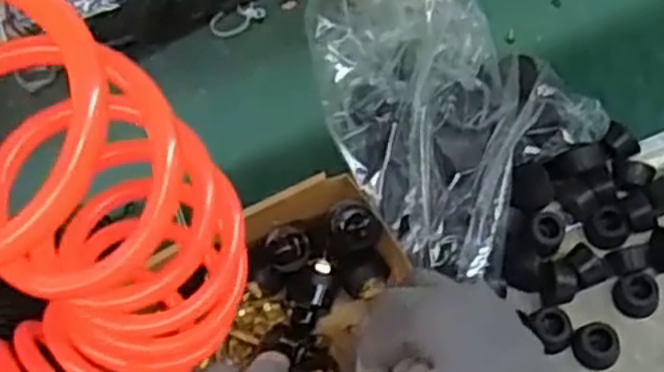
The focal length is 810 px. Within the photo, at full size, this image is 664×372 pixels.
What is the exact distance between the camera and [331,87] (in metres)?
0.535

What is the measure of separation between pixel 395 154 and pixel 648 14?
0.264 meters

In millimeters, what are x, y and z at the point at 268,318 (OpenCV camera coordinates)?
(-42, 88, 552)

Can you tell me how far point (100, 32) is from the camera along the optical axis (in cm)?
65.7

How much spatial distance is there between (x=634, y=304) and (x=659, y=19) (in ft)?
0.829

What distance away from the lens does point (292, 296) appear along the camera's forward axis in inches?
21.33

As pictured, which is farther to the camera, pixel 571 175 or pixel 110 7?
pixel 110 7

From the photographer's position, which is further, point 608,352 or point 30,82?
point 30,82

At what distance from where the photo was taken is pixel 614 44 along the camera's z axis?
631 millimetres

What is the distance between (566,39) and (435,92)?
165 millimetres

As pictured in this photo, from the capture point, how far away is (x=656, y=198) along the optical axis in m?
0.539

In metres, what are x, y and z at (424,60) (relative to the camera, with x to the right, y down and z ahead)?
(0.062, -0.084, 0.544)

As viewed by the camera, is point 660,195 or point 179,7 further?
point 179,7

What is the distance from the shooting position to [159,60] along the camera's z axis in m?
0.657

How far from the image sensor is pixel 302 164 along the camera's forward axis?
649 millimetres

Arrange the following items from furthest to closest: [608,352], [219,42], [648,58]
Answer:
[219,42] → [648,58] → [608,352]

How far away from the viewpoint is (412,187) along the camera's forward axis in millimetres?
534

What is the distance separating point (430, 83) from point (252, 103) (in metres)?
0.158

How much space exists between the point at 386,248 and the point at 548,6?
27.0 centimetres

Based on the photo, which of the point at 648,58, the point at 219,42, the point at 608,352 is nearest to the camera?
the point at 608,352

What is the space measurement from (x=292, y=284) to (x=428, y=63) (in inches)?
6.81

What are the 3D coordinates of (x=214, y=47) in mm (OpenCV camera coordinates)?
(-95, -113, 679)

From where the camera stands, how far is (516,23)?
2.152ft
